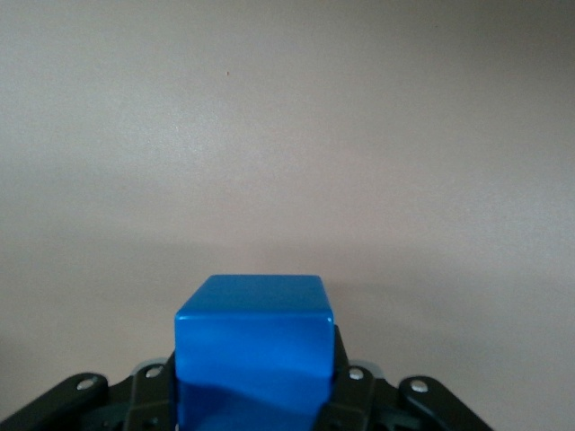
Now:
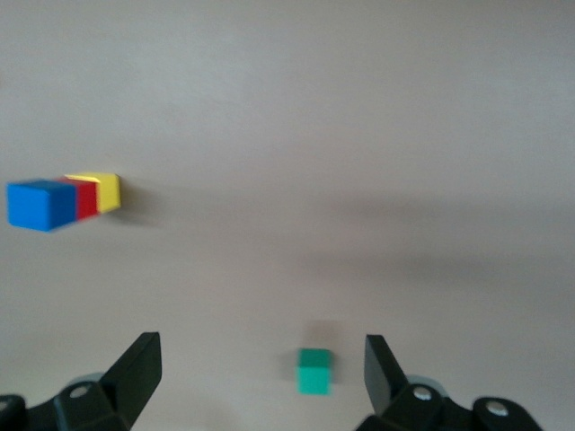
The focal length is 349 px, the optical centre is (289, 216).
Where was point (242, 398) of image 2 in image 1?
out of view
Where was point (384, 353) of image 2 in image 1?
on the gripper
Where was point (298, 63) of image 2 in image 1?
[226, 168]
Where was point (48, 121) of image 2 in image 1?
out of view
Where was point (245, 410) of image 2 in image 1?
out of view
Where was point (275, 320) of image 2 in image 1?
out of view
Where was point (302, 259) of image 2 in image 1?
out of view
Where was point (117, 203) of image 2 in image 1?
out of view
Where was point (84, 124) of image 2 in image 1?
out of view
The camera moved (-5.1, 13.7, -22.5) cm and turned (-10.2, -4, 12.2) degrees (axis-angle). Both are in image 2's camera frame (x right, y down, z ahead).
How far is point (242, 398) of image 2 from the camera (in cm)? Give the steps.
Match in image 1: out of view, so can't triangulate
Depth by eye ≈ 61.1 cm
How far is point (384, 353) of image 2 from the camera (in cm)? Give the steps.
Match in image 1: it moves with the camera, so can't triangulate
Depth by eye ≈ 13.0 cm
